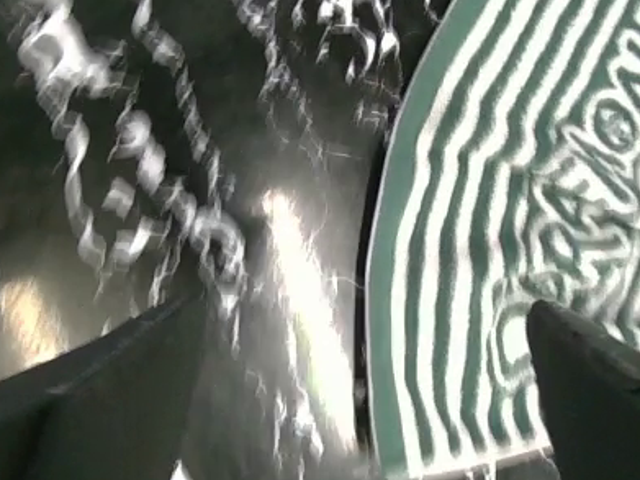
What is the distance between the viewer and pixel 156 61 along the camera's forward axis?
0.941 feet

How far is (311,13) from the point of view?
30.1cm

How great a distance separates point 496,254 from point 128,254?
0.606ft

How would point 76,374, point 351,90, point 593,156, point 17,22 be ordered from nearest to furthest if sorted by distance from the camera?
1. point 76,374
2. point 17,22
3. point 351,90
4. point 593,156

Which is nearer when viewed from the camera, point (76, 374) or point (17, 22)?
point (76, 374)

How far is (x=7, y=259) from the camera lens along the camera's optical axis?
280mm

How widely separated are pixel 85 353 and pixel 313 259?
0.209m

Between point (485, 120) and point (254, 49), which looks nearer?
point (254, 49)

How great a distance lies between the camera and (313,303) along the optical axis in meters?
0.315

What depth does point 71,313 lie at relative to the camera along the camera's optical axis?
0.288m

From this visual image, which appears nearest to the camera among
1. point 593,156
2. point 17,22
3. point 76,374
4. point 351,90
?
point 76,374

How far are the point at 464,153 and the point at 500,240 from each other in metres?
0.051

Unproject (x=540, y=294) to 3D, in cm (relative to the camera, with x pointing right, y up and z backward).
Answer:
(12.3, -3.0, -34.6)

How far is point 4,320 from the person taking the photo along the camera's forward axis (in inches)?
11.11

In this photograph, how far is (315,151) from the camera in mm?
308

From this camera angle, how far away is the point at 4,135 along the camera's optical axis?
27.5cm

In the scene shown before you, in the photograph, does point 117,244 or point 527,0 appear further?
point 527,0

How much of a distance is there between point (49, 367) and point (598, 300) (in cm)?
32.3

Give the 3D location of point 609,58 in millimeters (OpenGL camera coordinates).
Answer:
(162, 102, -342)

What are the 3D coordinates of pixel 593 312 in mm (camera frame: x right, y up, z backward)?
(156, -41, -352)

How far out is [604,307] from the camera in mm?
354

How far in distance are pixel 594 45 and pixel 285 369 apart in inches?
9.49

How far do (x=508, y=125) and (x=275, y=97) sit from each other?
0.124 m
